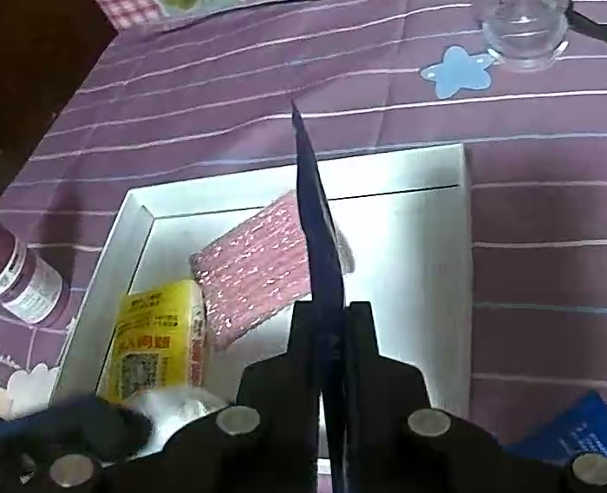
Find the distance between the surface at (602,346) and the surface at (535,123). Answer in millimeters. 172 mm
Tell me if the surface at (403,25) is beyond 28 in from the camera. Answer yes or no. No
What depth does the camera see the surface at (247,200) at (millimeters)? 397 mm
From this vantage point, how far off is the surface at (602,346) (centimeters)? 24.9 cm
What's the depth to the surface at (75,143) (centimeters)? 59.5 cm
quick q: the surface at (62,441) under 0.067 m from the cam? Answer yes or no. No
